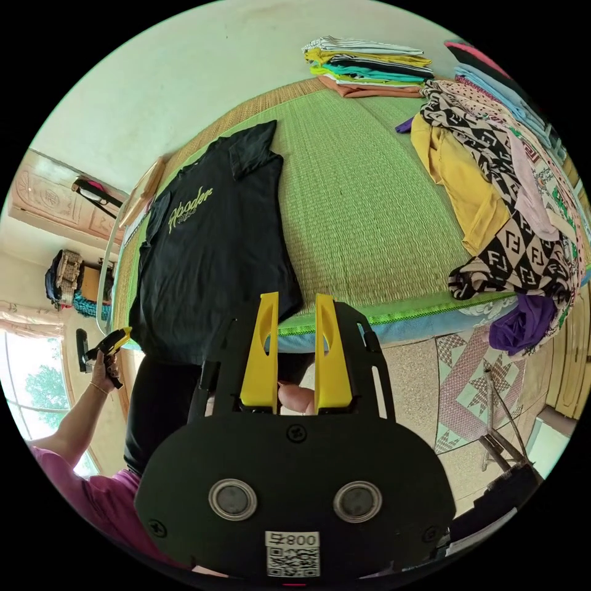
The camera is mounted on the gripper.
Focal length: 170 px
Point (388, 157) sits 242 millimeters from the camera.
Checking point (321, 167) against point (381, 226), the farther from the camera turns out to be point (321, 167).
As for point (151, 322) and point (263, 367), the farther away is point (151, 322).
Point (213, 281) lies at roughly 330 millimeters from the camera.
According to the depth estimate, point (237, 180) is 372 millimeters from the camera.
